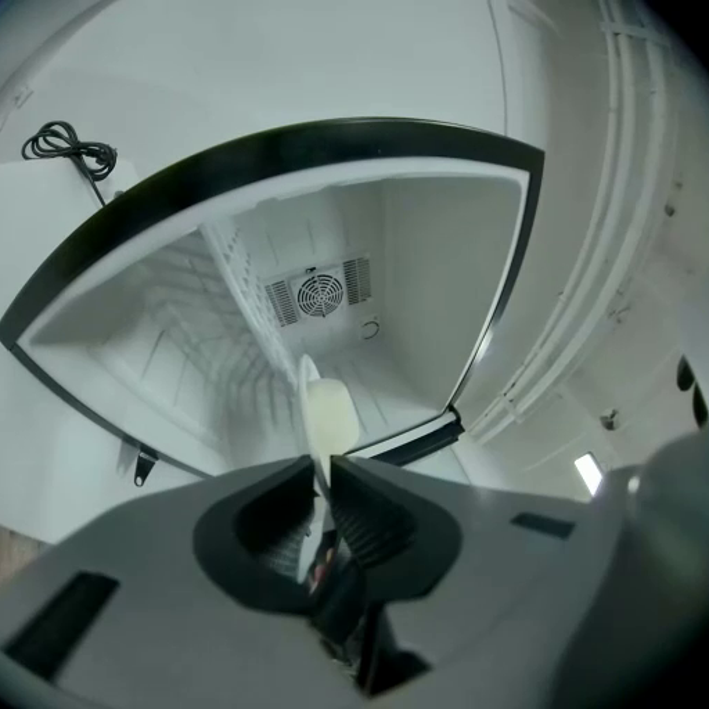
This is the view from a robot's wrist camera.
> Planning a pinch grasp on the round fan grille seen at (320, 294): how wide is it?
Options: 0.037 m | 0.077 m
0.077 m
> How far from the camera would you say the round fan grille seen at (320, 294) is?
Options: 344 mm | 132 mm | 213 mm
344 mm
